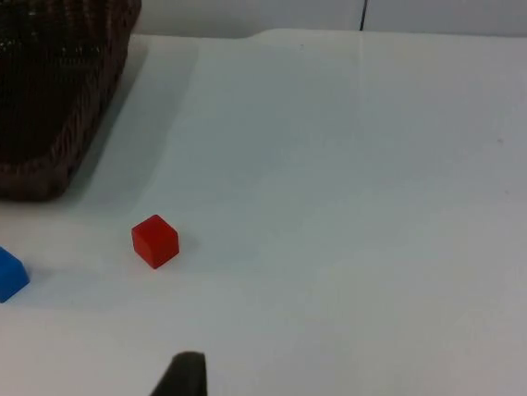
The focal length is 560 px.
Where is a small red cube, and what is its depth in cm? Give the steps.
Pixel: (154, 241)
Edges: (138, 224), (172, 258)
Size in the image = √((172 - 138)² + (258 - 224)²) = 48 px
Physical size ≈ 4.3 cm
Distance = focal length × physical size / size in the image = 560 × 4.3 / 48 = 50.2 cm
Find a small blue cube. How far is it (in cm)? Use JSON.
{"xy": [0, 272], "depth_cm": 45.8}
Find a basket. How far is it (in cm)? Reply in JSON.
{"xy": [28, 111], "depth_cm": 63.4}
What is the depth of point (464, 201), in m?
0.541
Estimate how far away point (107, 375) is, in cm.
42.8
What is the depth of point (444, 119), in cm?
62.1
